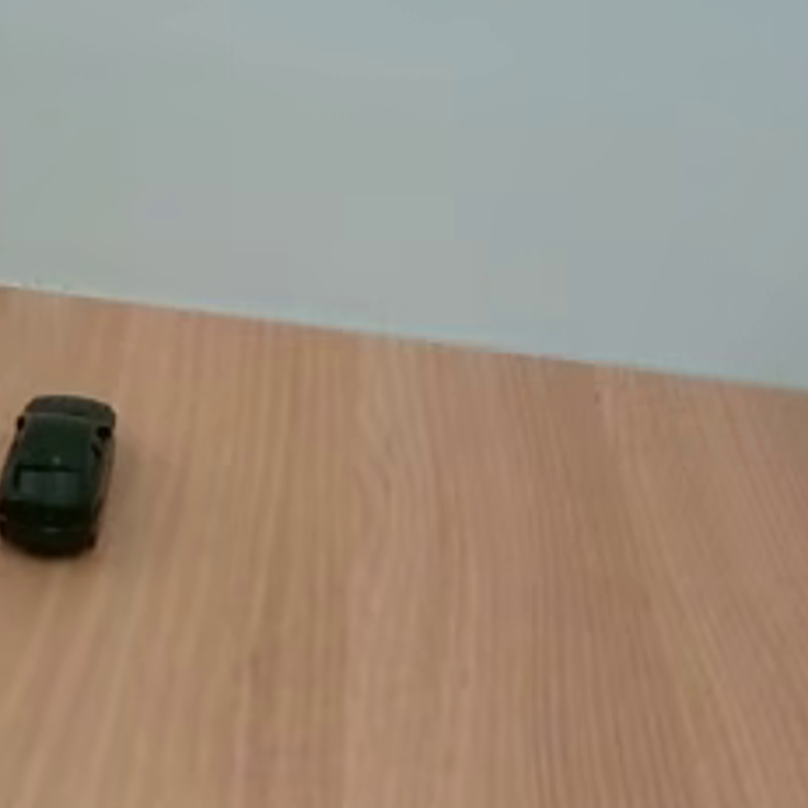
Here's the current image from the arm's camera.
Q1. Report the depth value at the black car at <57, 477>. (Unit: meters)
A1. Roughly 0.356 meters.

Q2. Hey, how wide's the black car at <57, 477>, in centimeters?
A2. Roughly 2.8 centimeters.

